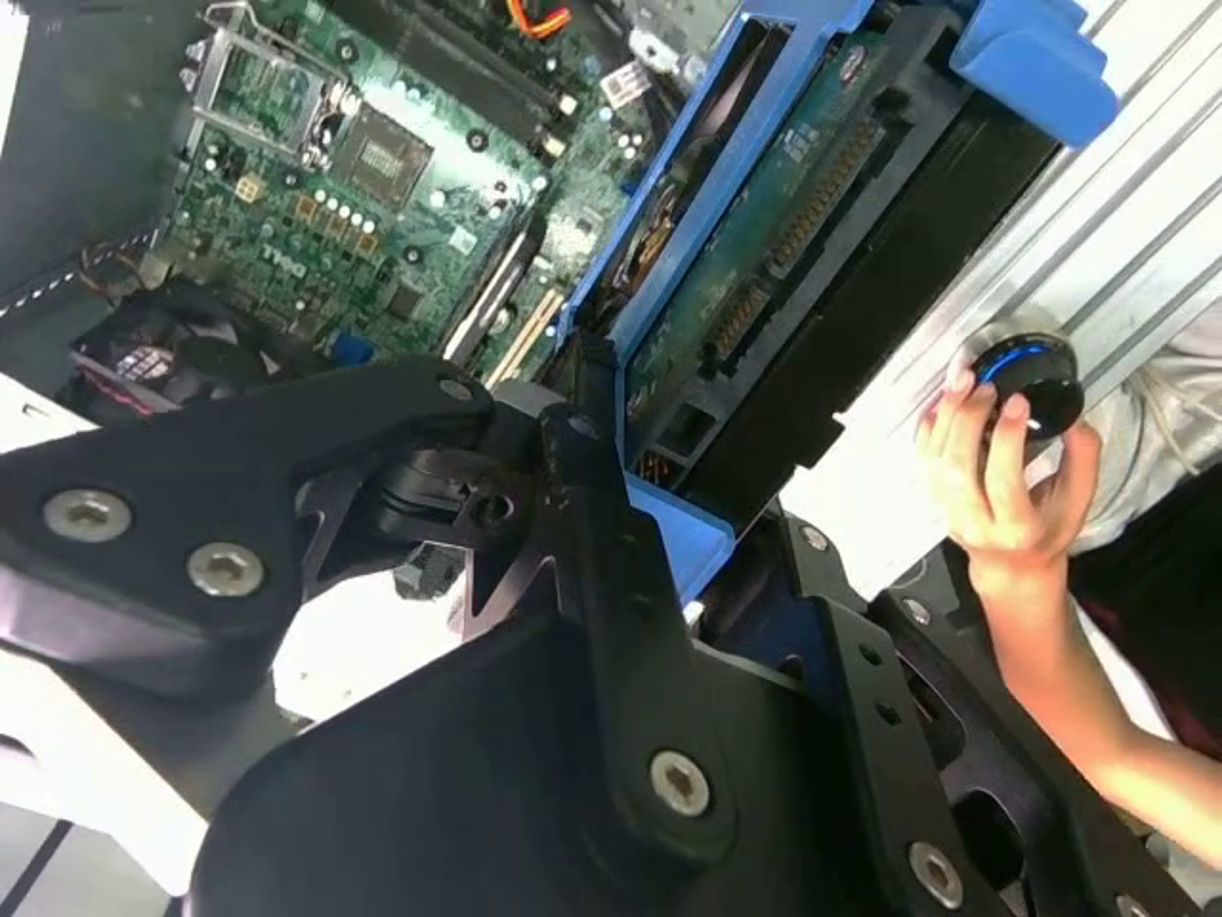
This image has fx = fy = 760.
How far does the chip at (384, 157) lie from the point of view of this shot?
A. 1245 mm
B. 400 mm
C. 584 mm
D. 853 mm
B. 400 mm

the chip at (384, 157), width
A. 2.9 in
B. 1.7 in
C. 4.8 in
B. 1.7 in

